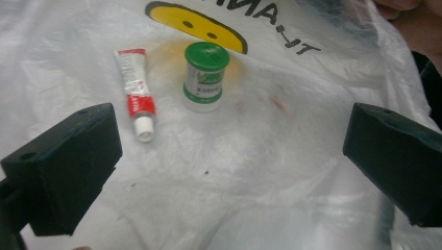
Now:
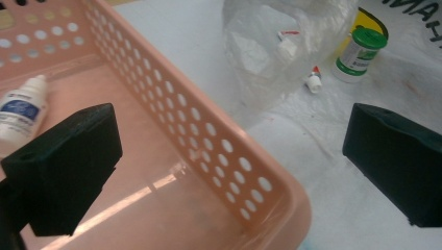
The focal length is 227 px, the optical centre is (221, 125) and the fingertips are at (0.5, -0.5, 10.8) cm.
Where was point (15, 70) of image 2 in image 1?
out of view
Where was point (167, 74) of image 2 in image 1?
out of view
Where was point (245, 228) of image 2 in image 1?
out of view
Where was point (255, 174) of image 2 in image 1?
out of view
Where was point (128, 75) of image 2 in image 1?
out of view
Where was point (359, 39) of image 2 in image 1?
[193, 60]
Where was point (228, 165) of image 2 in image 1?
out of view
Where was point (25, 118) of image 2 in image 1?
out of view
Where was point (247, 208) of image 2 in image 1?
out of view
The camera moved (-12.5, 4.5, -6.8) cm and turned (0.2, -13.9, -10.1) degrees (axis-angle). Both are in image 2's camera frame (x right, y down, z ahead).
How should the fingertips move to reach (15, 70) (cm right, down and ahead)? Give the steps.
Same point in image 1: out of view, so can't triangulate
Estimated depth: about 22.8 cm
Right of the camera: about -20.9 cm
Down from the camera: about -5.6 cm
Offset = (right, down, depth) - fingertips = (-20.9, -5.6, 22.8) - (0.5, -0.5, 10.8) = (-21.4, -5.1, 12.0) cm
Would closing now pinch that exact spot? no
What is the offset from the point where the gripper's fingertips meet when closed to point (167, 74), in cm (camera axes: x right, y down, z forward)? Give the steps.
Same point in image 1: out of view, so can't triangulate
Estimated depth: about 15.1 cm
Right of the camera = (x - centre x) * depth / focal length = (167 - 221) * 15.1 / 227 = -3.6 cm
Down from the camera = (y - centre y) * depth / focal length = (74 - 125) * 15.1 / 227 = -3.4 cm
Offset = (right, down, depth) - fingertips = (-3.6, -3.4, 15.1) - (0.5, -0.5, 10.8) = (-4.1, -2.9, 4.3) cm
Would closing now pinch that exact spot? no
